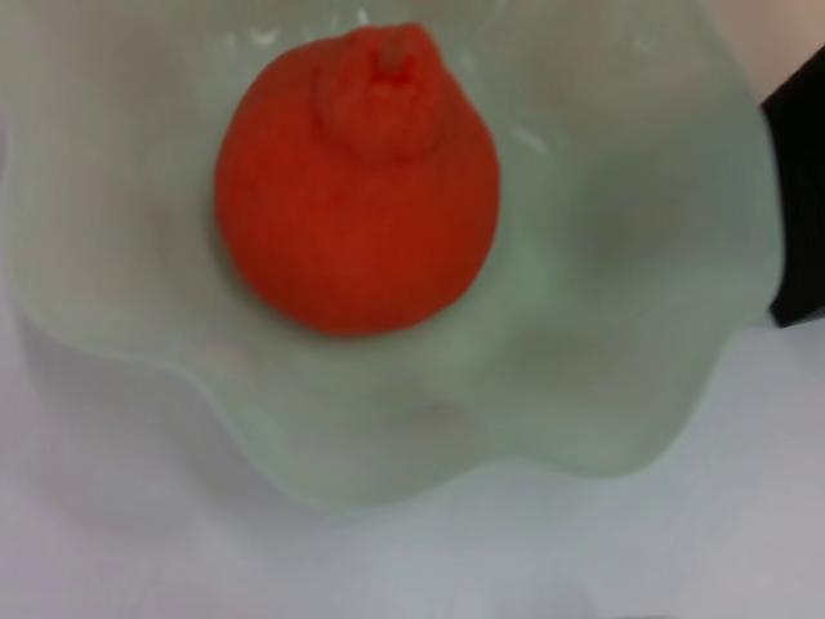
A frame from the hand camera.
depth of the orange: 188 mm
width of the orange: 79 mm
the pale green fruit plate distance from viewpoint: 210 mm
